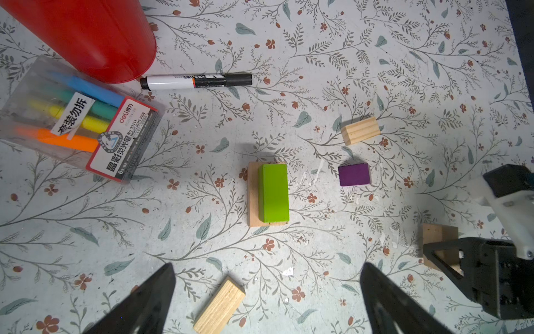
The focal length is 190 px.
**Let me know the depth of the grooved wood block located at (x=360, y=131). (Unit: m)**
The depth is 0.30 metres.

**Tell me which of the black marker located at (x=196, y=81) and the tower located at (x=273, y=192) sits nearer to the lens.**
The tower.

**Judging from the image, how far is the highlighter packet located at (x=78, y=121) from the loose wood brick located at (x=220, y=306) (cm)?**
About 26 centimetres.

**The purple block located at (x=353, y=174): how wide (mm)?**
30 millimetres, roughly.

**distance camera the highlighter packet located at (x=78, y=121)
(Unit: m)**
I'd estimate 0.21 metres.

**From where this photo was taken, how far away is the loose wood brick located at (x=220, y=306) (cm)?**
22 centimetres, roughly.

